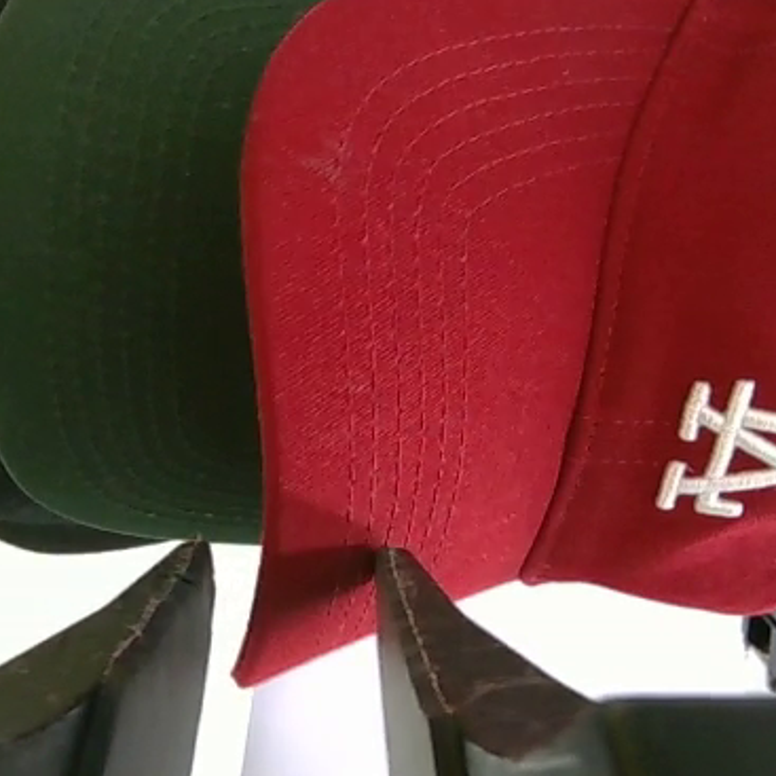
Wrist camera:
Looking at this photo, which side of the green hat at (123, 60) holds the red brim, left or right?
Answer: right
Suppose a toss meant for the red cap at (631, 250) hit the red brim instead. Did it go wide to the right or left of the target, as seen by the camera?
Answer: left
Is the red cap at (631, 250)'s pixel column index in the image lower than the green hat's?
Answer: no
